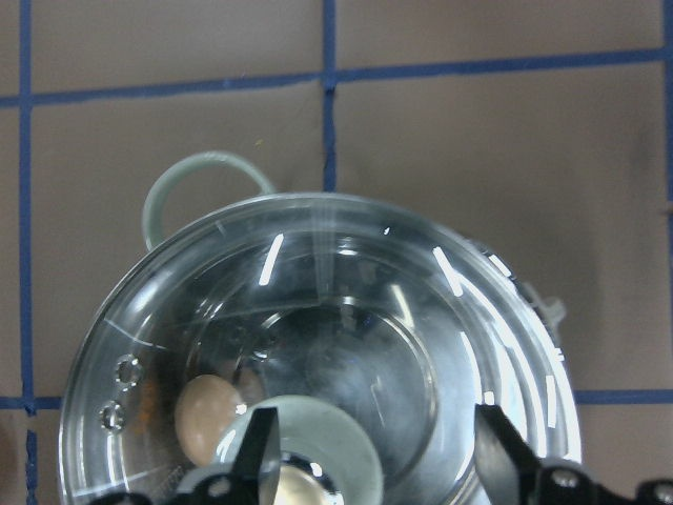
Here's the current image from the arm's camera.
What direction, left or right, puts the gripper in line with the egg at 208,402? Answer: Left, I think.
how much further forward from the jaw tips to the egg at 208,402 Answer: Something like 12.7 cm.
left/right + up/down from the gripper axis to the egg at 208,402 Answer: It's 9.0 cm to the left and 4.2 cm down in the gripper's frame.
